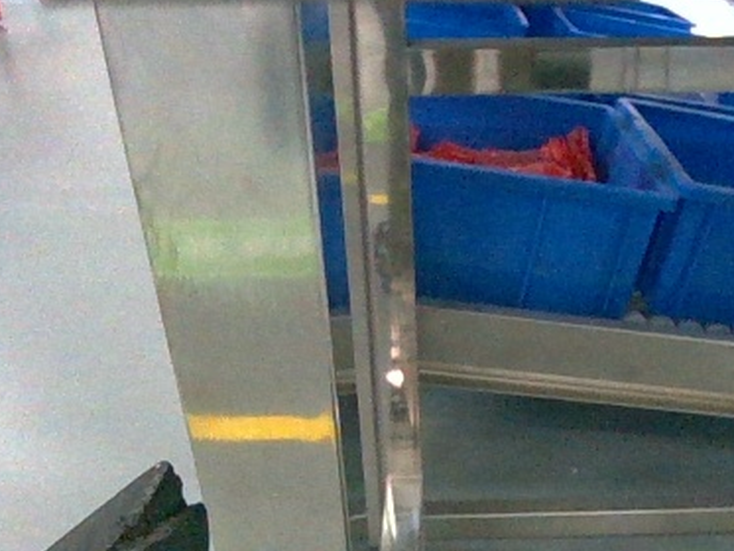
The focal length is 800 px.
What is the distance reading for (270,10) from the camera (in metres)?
0.14

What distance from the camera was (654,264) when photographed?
35.97 inches

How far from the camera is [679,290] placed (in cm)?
90.6

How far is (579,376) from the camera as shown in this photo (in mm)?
911

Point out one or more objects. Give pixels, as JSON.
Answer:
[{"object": "steel post", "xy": [235, 422]}]

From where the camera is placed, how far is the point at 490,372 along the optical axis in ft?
3.01

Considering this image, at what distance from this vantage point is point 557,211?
2.817ft

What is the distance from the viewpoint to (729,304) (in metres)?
0.91

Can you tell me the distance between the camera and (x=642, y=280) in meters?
0.94

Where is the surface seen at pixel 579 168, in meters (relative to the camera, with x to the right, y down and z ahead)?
(0.287, -0.145, 1.057)

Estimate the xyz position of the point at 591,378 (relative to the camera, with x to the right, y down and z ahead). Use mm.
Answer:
(264, 123, 911)
